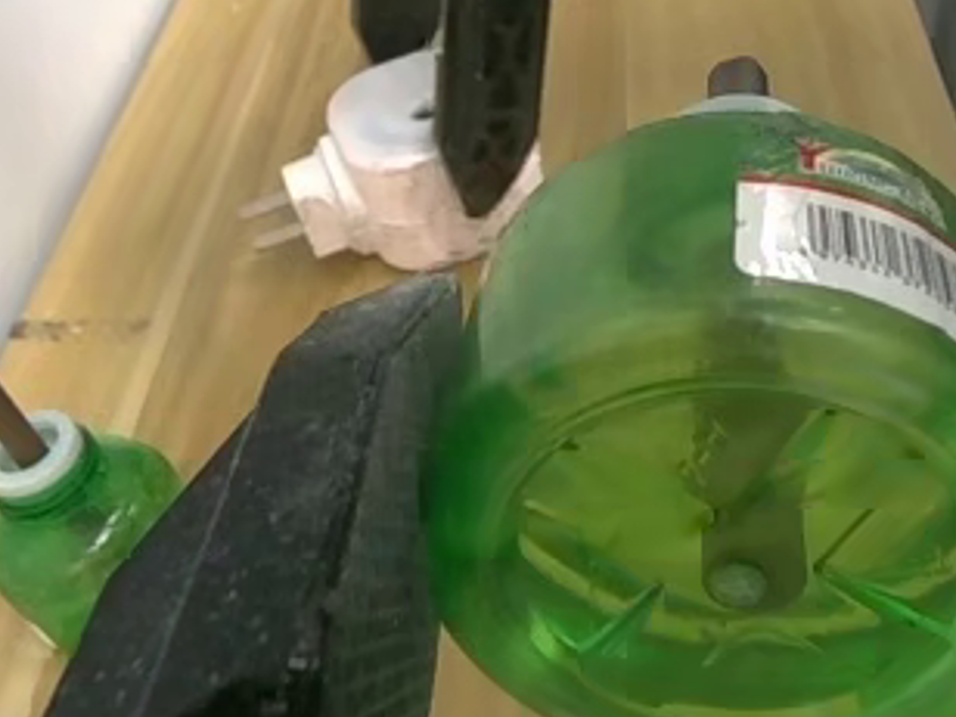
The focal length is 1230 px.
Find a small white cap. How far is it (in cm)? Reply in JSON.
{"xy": [10, 482], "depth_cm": 25.5}
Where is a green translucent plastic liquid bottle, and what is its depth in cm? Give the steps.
Location: (72, 513)
Edges: (3, 592), (108, 434)
Apparent span = √((108 - 3)² + (592 - 434)²) = 190 px
Real span ≈ 4.0 cm
Depth = focal length · real span / apparent span = 1230 · 4.0 / 190 = 25.9 cm
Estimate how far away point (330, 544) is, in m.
0.063
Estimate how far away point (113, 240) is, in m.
0.394
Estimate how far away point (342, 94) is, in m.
0.348
